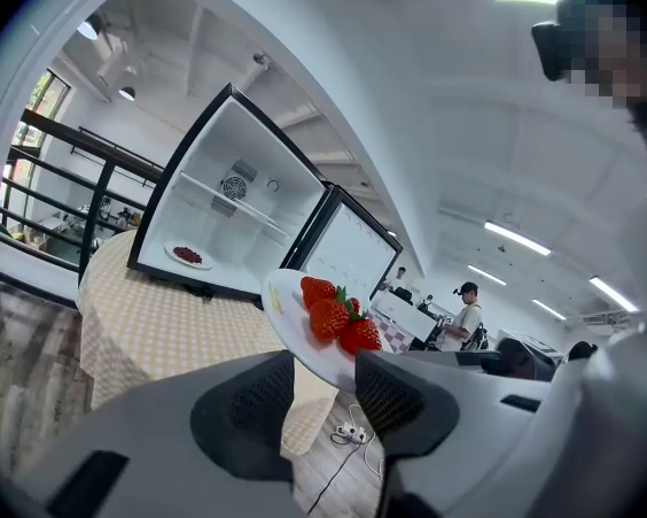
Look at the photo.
Check whether the distance from the camera to the surface at (445, 304) is below 190 cm. True or false? false
Estimate the distance from the camera to the surface at (255, 193). [centimetres] Answer in a sentence. I'd estimate 59.8 cm.
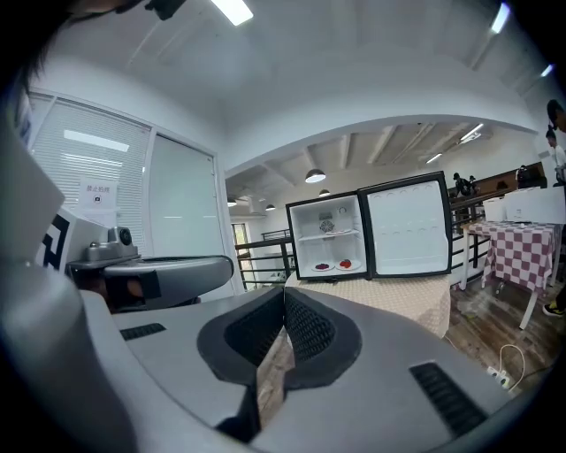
Check whether the distance from the camera to the surface at (382, 211) is below 120 cm. True or false? true
Estimate the distance from the camera to the surface at (395, 142). [centimetres] Answer in a sentence. I'd estimate 305.1 cm.
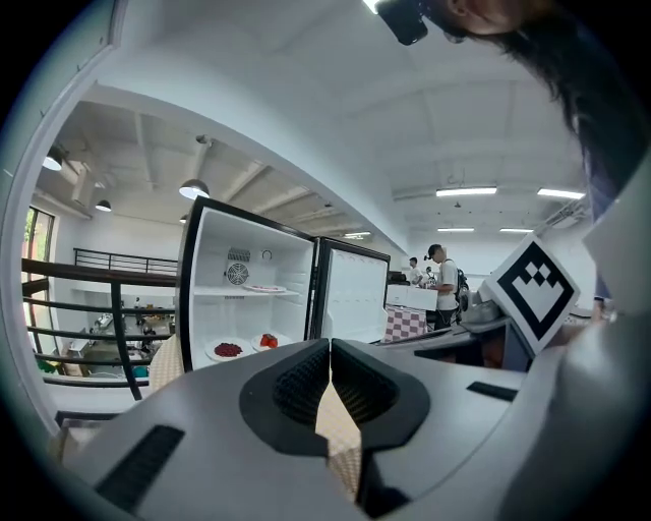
Check whether the distance from the camera to the surface at (233, 210) is below 10 cm. True or false? false
Estimate the distance from the camera to the surface at (386, 281). [centimetres] Answer in a sentence. I'd estimate 73.9 cm.
